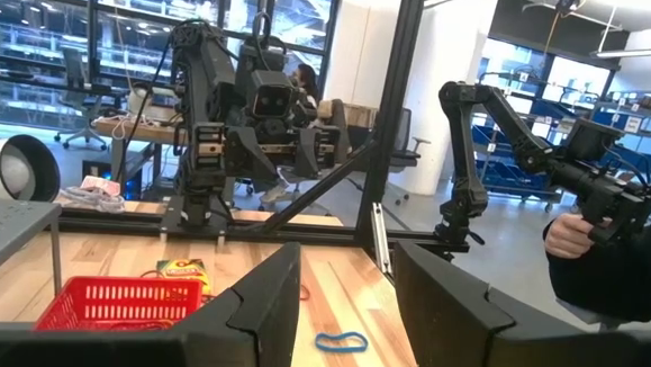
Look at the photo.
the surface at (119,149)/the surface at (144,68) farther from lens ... the surface at (144,68)
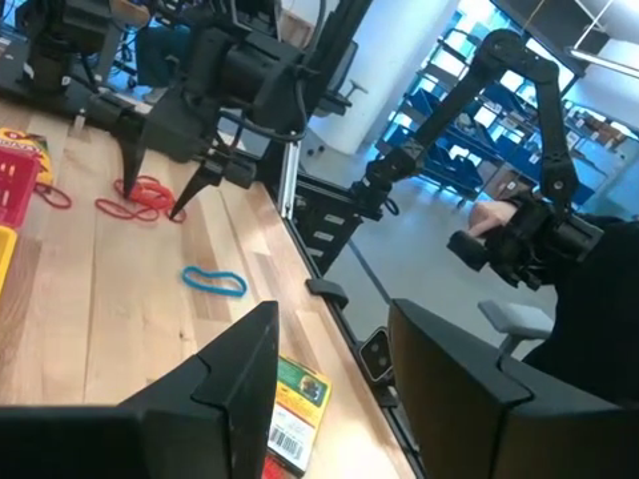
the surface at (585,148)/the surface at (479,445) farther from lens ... the surface at (585,148)
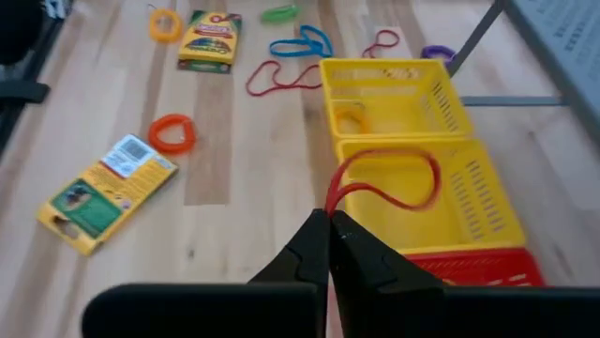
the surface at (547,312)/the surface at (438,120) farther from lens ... the surface at (438,120)
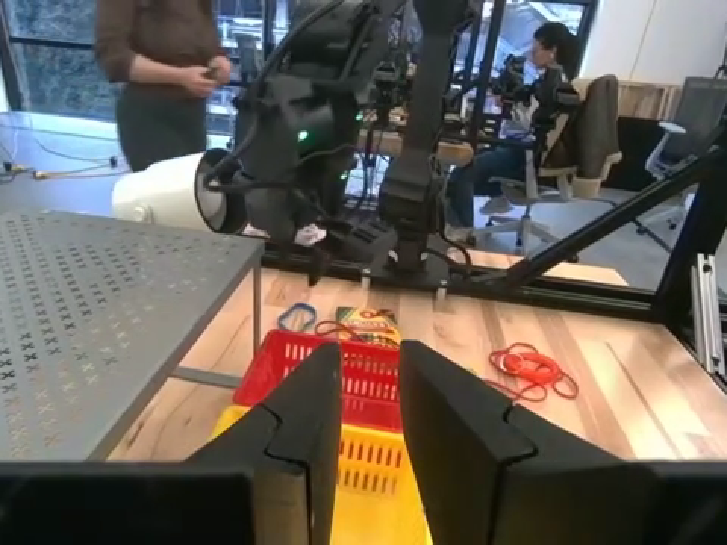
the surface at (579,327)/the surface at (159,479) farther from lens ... the surface at (579,327)
